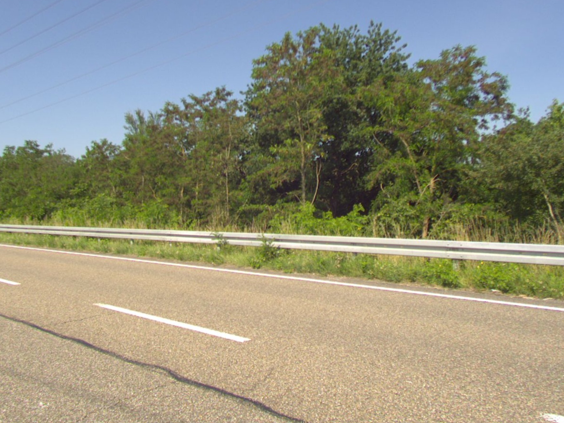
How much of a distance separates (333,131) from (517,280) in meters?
15.7

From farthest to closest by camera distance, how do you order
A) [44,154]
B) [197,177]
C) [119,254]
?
[44,154], [197,177], [119,254]

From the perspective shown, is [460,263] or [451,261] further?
[451,261]

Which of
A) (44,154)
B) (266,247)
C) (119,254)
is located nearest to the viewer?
(266,247)

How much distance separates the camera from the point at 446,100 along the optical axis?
2165cm

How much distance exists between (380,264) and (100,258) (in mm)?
8518

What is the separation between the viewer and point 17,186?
38.6 m

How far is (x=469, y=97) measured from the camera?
77.0 ft

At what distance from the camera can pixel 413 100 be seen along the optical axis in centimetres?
2278

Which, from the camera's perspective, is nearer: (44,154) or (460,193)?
(460,193)

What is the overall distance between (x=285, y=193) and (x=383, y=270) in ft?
68.4

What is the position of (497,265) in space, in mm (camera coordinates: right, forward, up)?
(3536, 8289, -869)

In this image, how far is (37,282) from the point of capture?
916cm

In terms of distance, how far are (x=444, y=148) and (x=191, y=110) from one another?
14.9 meters

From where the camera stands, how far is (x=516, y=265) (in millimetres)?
8179

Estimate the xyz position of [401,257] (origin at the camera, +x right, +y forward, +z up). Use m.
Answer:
(2.52, 10.46, -0.96)

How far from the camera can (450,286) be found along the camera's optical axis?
27.2 ft

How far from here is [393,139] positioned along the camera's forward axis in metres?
22.6

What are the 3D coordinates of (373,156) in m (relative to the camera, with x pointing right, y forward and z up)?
(4.63, 24.91, 2.77)

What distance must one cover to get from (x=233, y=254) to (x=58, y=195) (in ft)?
88.3

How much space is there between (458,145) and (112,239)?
14.1 meters

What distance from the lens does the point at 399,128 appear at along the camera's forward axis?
2285 centimetres

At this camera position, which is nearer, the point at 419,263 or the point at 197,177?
the point at 419,263
